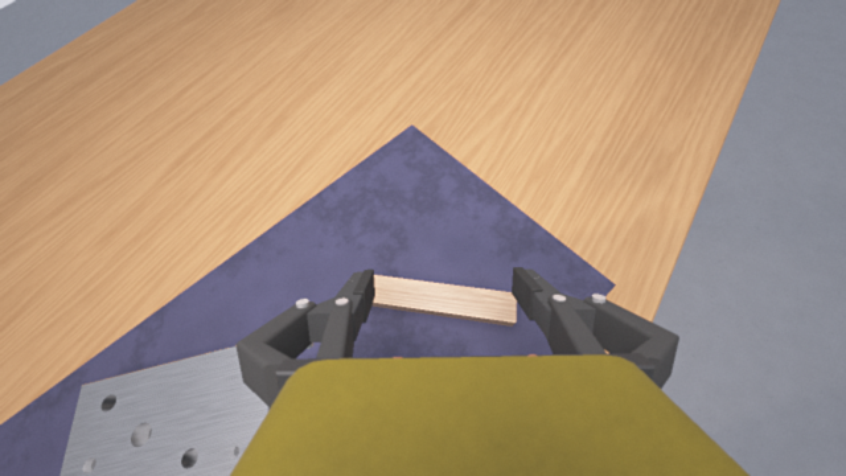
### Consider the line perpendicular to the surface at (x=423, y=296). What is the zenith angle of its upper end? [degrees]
0°

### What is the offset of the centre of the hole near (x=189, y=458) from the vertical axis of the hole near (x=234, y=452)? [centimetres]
2.8 cm

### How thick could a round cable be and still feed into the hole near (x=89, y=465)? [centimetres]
0.8 cm

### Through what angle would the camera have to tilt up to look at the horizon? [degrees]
64°

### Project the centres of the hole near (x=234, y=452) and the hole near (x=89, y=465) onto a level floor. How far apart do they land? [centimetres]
9.5 cm

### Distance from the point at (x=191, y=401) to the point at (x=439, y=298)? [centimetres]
17.9 cm

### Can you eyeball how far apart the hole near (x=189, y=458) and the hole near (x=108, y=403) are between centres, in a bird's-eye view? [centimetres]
7.6 cm

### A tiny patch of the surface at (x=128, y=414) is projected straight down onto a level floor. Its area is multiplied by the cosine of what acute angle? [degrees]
0°

